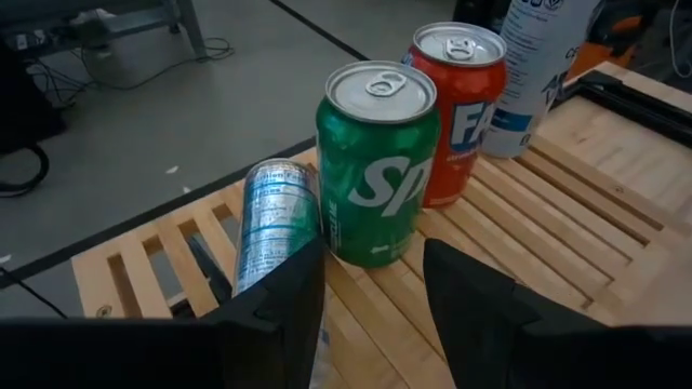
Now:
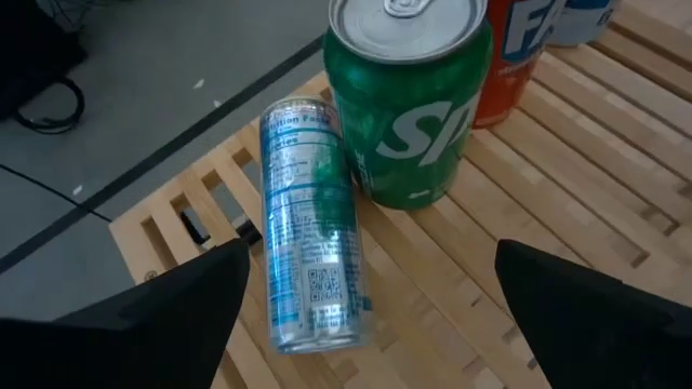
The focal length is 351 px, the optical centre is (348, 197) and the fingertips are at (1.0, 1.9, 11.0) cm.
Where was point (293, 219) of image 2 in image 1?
[267, 252]
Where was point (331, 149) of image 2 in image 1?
[307, 203]
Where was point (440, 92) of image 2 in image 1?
[402, 150]
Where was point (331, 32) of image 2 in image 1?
[326, 99]
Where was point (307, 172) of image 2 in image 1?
[285, 216]
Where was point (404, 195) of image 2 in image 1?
[367, 248]
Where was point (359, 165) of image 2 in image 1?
[331, 216]
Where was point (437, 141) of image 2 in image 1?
[398, 192]
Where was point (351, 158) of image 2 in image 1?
[324, 211]
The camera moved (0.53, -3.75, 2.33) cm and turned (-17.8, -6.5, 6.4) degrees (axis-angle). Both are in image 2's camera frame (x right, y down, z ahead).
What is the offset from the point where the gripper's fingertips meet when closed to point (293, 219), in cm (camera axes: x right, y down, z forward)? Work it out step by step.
In image 1: (267, 252)
Lens distortion: small
Without the rotation = (267, 252) rotated by (17.8, 6.5, -6.4) degrees = (309, 149)
Disparity in y = 149 − 219 = -70 px
Pixels from centre = 149 − 197 = -48 px
Depth = (focal length × move down − pixels from centre × move ahead) / disparity = (351 × (-3.75) − (-48) × 2.33) / (-70) = (-1316.25 − (-111.84)) / (-70) = -1204.41 / (-70) = 17.2 cm
Right of the camera = (x − centre x) × depth / focal length = (293 − 348) × 17.2 / 351 = -2.7 cm
Down from the camera = (y − centre y) × depth / focal length = (219 − 197) × 17.2 / 351 = 1.1 cm
From the fingertips = (right, down, depth) − fingertips = (-2.7, 1.1, 17.2) − (1.0, 1.9, 11.0) = (-3.7, -0.8, 6.2) cm
Between the fingers? no
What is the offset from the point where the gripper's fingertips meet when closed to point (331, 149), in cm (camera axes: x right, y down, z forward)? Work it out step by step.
In image 1: (307, 203)
Lens distortion: small
Without the rotation = (307, 203) rotated by (17.8, 6.5, -6.4) degrees = (341, 94)
Disparity in y = 94 − 149 = -55 px
Pixels from centre = 94 − 197 = -103 px
Depth = (focal length × move down − pixels from centre × move ahead) / disparity = (351 × (-3.75) − (-103) × 2.33) / (-55) = (-1316.25 − (-239.99)) / (-55) = -1076.26 / (-55) = 19.6 cm
Right of the camera = (x − centre x) × depth / focal length = (331 − 348) × 19.6 / 351 = -0.9 cm
Down from the camera = (y − centre y) × depth / focal length = (149 − 197) × 19.6 / 351 = -2.7 cm
From the fingertips = (right, down, depth) − fingertips = (-0.9, -2.7, 19.6) − (1.0, 1.9, 11.0) = (-1.9, -4.6, 8.6) cm
Between the fingers? no
